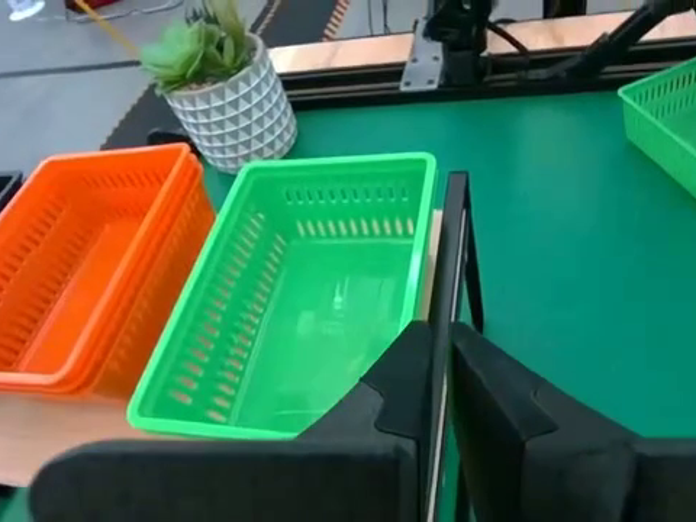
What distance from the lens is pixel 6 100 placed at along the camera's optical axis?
274.4cm

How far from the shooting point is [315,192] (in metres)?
0.281

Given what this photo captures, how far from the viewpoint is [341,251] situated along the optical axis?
0.996 feet

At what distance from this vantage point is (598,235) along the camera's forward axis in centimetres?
42.5

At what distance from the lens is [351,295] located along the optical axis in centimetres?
28.4

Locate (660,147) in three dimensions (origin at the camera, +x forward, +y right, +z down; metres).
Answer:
(0.431, 0.306, -0.112)

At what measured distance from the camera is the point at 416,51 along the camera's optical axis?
0.666m

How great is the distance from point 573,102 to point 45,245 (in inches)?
21.67

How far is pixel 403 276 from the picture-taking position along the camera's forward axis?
0.911ft

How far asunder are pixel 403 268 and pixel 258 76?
381 millimetres

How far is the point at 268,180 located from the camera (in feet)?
0.922

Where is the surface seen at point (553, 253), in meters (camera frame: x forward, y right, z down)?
(0.429, 0.194, -0.008)

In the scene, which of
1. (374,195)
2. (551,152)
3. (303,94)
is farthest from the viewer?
(303,94)

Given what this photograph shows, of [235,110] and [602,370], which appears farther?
[235,110]

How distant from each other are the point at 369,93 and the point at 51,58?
305.1cm

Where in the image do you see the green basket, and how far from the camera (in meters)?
[295,296], 0.294 meters

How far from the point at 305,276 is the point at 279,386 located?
0.073 m

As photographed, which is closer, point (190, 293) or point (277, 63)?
point (190, 293)
